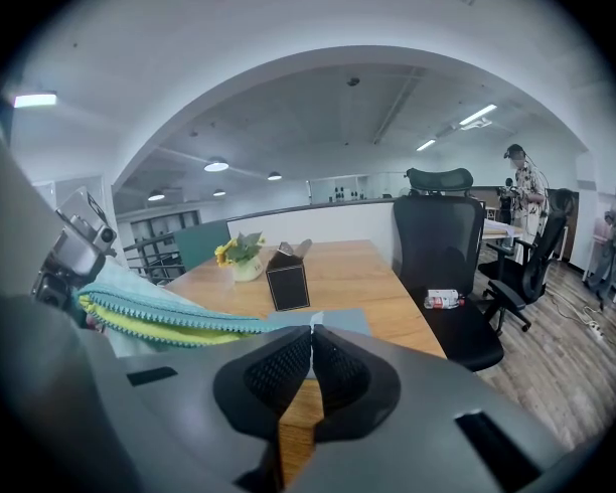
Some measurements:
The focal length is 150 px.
### Out of point <277, 241> and point <372, 276>, which one is the farther away?
[a] point <277, 241>
[b] point <372, 276>
a

### Let me check the distance from point <277, 241> to point <439, 180>.
[a] 80 inches
[b] 41 inches
b

### What's the 3D distance point <350, 372> to point <190, 153>?
[a] 354 inches
[b] 193 inches
b

### which of point <439, 180> and point <350, 372> does the camera see from farther away
[a] point <439, 180>
[b] point <350, 372>
a

